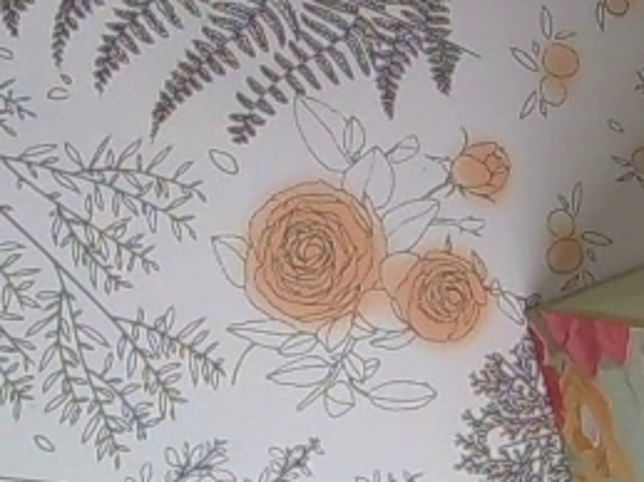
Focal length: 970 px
depth at the spot at pixel (239, 239): 27.2 cm
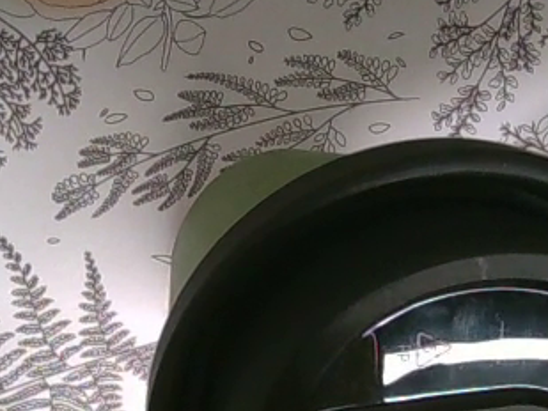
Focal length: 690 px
depth at the spot at pixel (525, 22): 21.6 cm
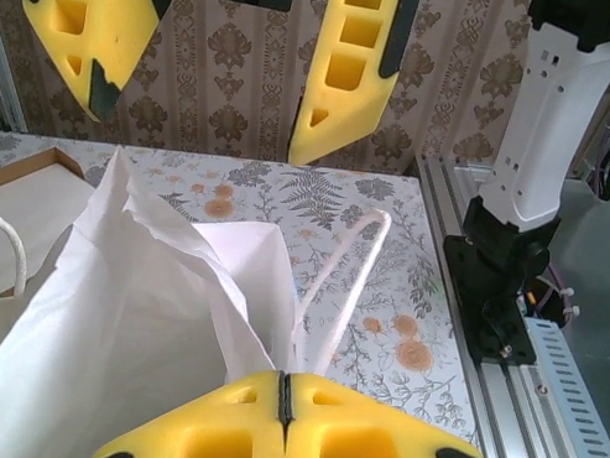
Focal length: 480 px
depth at the spot at pixel (412, 428): 7.1 cm
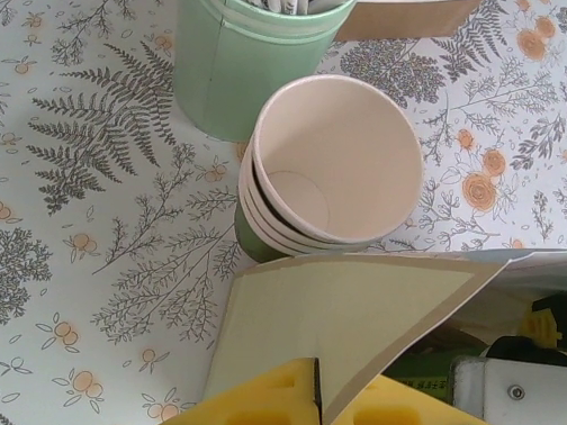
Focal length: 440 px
depth at the spot at pixel (271, 147): 26.8 cm
